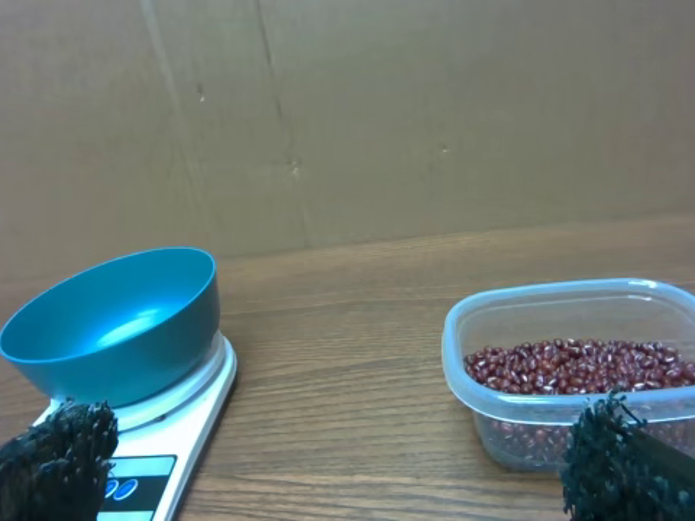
Centering the tool tip on the blue bowl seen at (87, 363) calls for a sideways translation of seventeen centimetres left.
The Euclidean distance from the gripper fingertips to the white scale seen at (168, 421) is thirty centimetres.
Moving straight along its axis, the tool tip reaches the level of the blue bowl after eighteen centimetres.
